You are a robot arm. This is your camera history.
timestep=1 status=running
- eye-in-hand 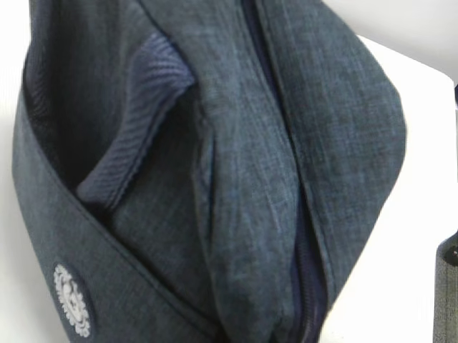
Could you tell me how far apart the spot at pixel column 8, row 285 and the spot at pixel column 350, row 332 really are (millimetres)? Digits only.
241
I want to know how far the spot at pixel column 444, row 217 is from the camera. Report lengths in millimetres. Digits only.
352
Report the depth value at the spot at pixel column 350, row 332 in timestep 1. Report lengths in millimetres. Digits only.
266
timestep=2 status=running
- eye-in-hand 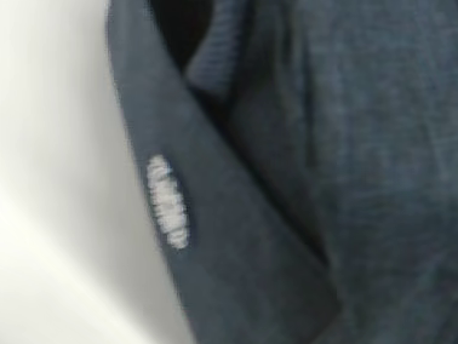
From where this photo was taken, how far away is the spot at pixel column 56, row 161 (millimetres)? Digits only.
288
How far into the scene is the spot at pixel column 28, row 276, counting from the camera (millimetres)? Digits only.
275
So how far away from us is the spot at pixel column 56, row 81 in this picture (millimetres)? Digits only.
293
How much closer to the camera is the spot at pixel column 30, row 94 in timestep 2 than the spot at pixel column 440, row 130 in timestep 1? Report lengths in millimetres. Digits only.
124
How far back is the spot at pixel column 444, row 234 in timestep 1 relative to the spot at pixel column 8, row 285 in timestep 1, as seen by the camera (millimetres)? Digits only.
114
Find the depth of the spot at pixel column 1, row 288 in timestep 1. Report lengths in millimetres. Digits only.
225
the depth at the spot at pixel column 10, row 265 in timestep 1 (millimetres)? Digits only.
233
